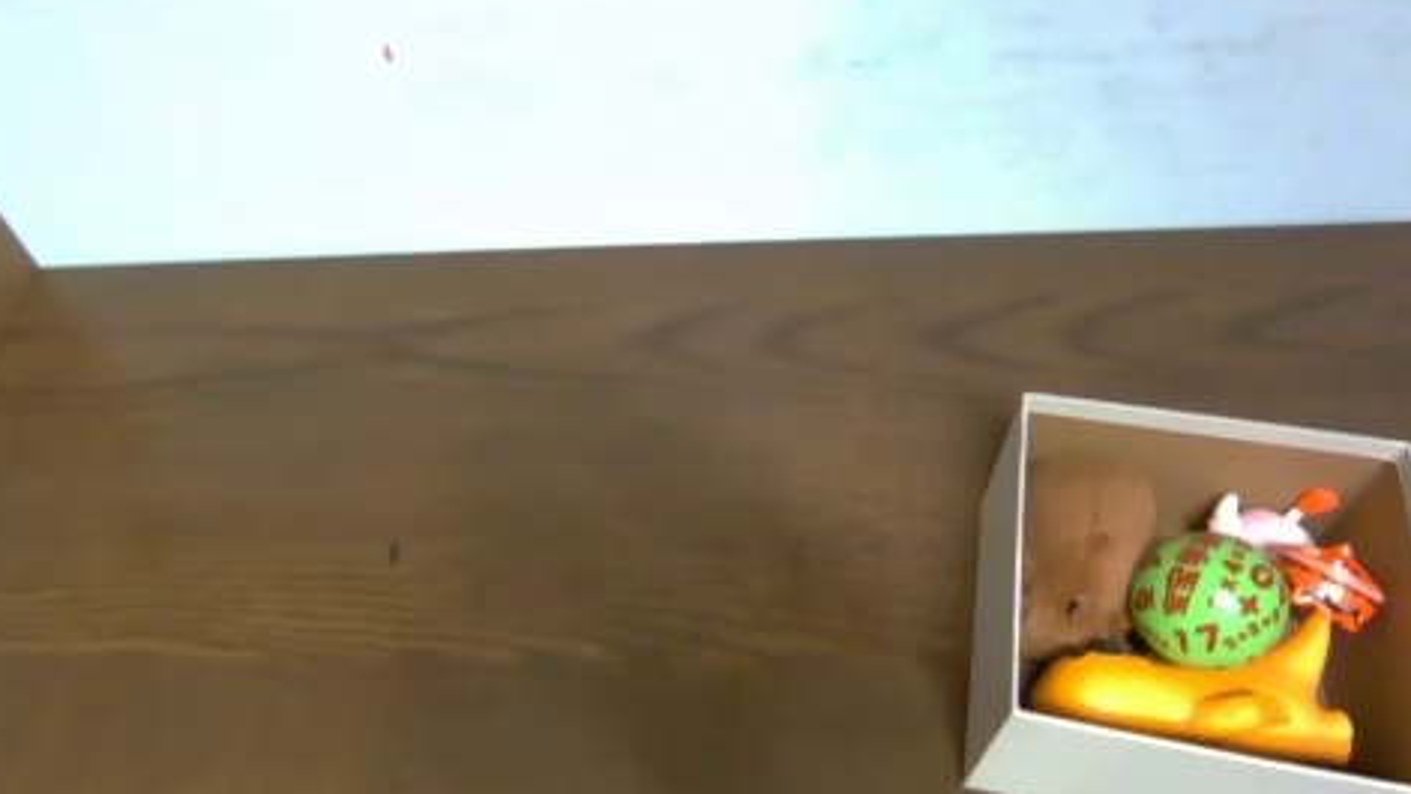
distance camera to the green ball-like toy at pixel 1208,585 (cm): 44
true width of the brown toy at pixel 1088,495 (cm): 5
the yellow-orange toy at pixel 1247,705 distance from lens (cm): 44
